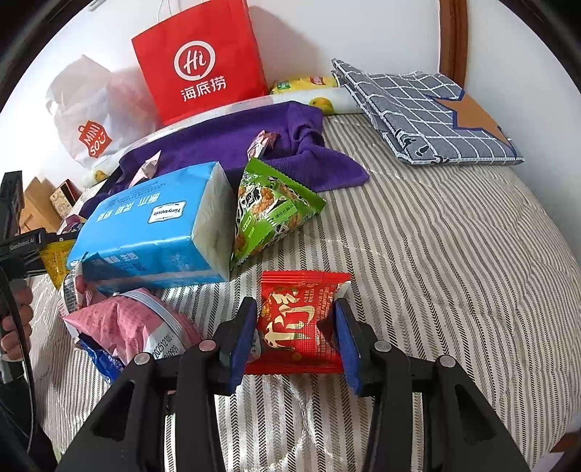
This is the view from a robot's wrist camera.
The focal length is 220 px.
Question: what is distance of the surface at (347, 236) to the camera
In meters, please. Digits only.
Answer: 0.168

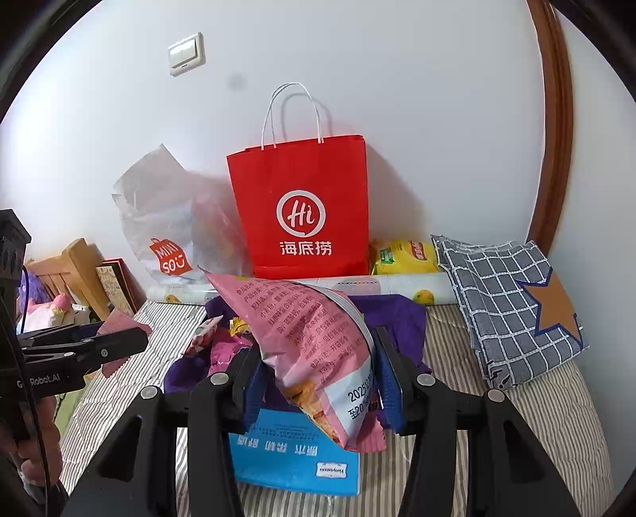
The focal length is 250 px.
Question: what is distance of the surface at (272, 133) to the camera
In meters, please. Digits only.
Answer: 0.408

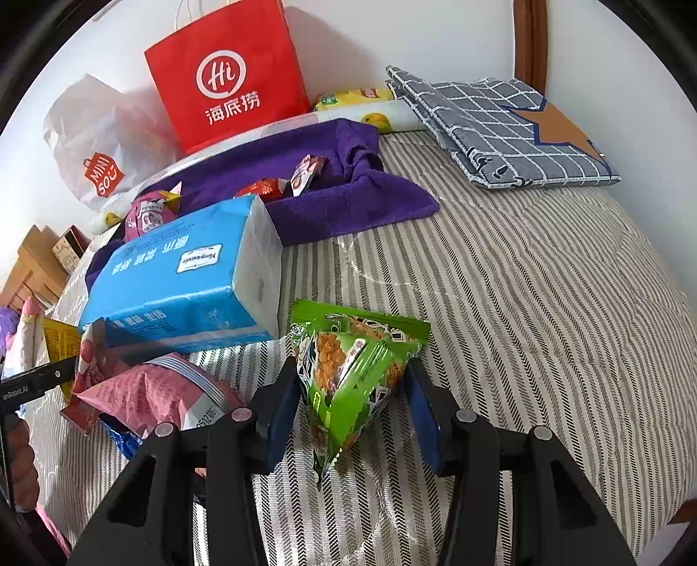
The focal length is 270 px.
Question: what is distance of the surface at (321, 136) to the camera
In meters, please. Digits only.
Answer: 0.305

